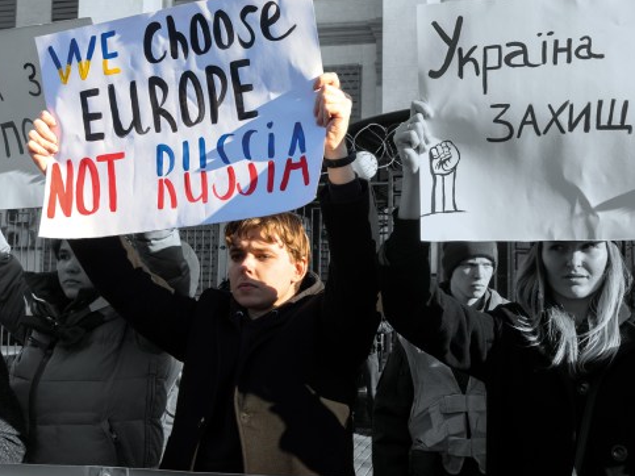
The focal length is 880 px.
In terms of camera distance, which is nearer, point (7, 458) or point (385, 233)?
point (7, 458)

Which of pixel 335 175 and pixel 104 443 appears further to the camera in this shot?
pixel 104 443

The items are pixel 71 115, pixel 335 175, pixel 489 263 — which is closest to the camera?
pixel 335 175

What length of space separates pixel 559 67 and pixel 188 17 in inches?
43.5

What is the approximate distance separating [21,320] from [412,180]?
1617 mm

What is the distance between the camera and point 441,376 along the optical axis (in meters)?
3.26

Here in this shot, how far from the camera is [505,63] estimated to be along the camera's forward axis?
2.46 m

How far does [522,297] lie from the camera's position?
7.99 ft

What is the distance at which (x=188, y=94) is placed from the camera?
2681mm

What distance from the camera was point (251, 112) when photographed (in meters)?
2.56

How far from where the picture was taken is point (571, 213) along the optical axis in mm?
2345

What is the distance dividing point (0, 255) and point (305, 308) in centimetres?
162

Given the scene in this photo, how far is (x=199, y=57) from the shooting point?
2.66 metres

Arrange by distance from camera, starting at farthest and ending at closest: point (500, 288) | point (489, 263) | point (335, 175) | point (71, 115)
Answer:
point (500, 288), point (489, 263), point (71, 115), point (335, 175)

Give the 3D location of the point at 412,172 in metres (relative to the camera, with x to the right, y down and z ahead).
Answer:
(0.26, -0.18, 2.40)

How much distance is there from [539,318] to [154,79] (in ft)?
4.48

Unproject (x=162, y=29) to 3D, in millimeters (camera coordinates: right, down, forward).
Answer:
(-470, -634, 2711)

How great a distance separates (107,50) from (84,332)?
985 mm

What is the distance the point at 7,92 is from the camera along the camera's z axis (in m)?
3.31

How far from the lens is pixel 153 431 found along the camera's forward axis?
317 centimetres

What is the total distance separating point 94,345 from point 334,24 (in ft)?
51.8

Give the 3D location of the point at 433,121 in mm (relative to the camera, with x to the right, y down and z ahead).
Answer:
(330, -333, 2488)

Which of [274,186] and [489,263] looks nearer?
[274,186]
